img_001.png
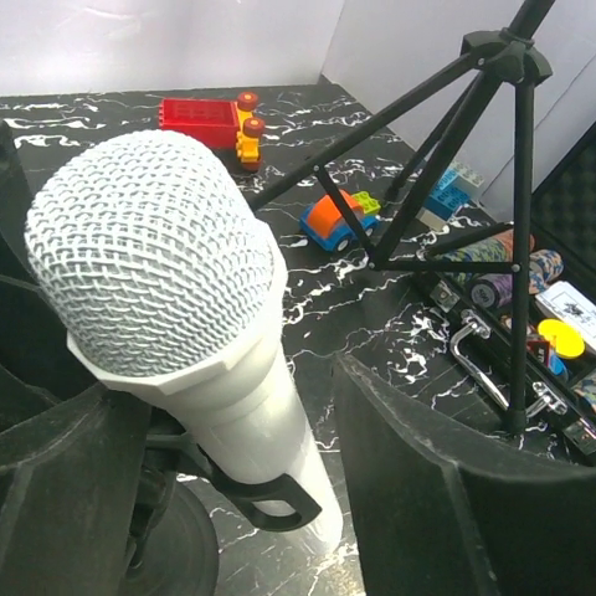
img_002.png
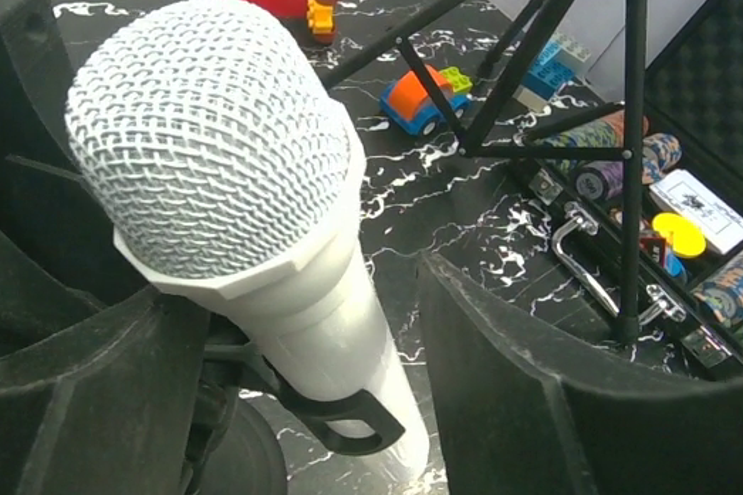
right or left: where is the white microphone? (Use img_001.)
Left.
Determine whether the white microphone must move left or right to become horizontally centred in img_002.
Right.
